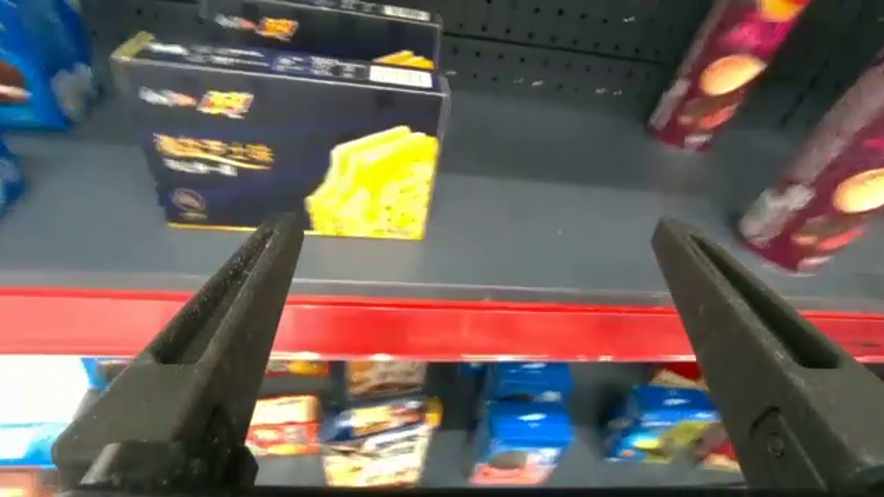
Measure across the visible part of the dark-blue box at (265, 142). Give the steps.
Real span ≈ 16.0 cm
Edges: (135, 126), (435, 165)
Apparent span = √((435 - 135)² + (165 - 126)²) = 303 px
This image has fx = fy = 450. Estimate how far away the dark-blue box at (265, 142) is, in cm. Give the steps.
Depth = focal length · real span / apparent span = 450 · 16.0 / 303 = 23.8 cm
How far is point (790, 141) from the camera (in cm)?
55.7
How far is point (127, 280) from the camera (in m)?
0.247
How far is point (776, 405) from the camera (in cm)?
7.7
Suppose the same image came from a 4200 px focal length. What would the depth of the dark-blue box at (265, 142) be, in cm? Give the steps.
Depth = focal length · real span / apparent span = 4200 · 16.0 / 303 = 221.8 cm
